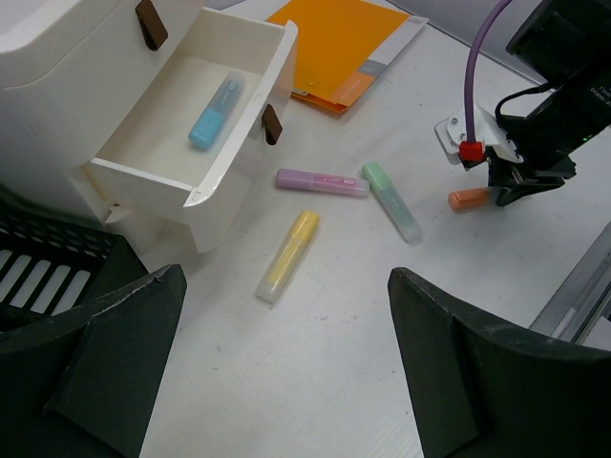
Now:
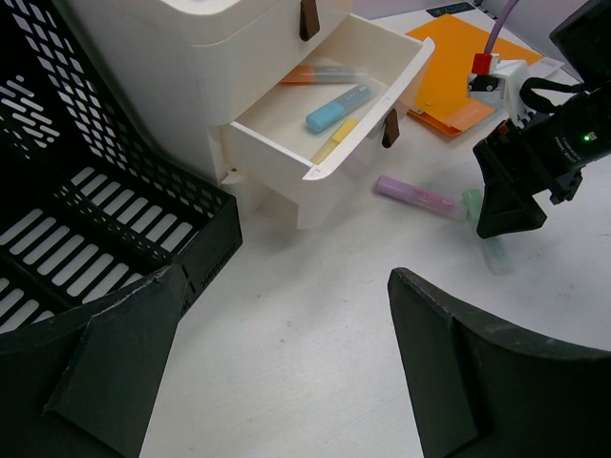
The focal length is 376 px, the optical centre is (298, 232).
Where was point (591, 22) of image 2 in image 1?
moved
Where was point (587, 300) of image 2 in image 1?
[490, 243]
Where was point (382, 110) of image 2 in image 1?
[255, 109]
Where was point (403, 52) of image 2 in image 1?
[267, 40]
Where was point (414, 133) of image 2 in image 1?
[304, 116]
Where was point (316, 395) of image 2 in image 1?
[262, 413]
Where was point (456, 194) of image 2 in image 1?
[356, 170]
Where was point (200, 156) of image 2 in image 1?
[70, 201]
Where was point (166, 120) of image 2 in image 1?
[16, 171]
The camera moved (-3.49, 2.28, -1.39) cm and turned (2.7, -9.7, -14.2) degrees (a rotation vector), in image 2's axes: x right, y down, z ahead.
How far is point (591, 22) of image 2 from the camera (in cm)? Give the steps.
Match in image 1: it moved, so can't triangulate
Depth: about 27.7 cm
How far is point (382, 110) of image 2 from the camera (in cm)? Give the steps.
Match in image 1: (255, 109)
Lens distortion: small
With the camera's turn undone = (255, 109) rotated by (-2.7, 9.7, 14.2) degrees = (347, 129)
Disparity in x = 347 - 382 = -35 px
Pixels from centre = 347 - 298 = 49 px
Depth = (focal length * move right - pixels from centre * move ahead) / disparity = (376 * (-3.49) - 49 * (-1.39)) / (-35) = (-1312.24 - (-68.11)) / (-35) = -1244.13 / (-35) = 35.5 cm
